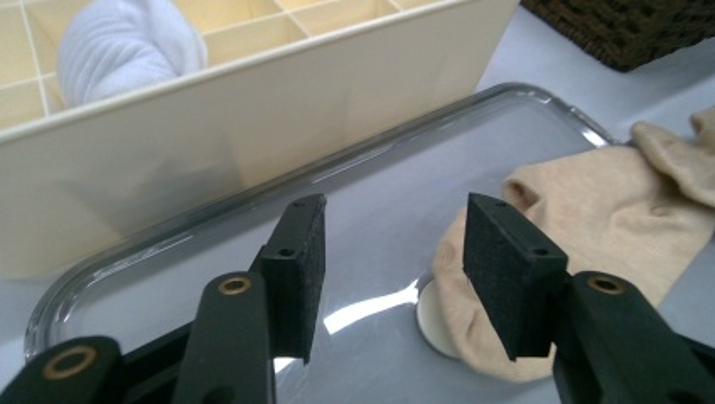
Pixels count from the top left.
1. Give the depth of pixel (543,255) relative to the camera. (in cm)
It's 7 cm away.
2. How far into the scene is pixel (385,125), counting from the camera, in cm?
Pixel (385,125) sits about 21 cm away.
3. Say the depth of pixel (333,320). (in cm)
Roughly 15 cm.
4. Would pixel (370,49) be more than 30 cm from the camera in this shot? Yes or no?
No
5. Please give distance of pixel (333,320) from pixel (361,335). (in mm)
Looks like 13 mm.
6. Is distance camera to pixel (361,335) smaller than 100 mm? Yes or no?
No
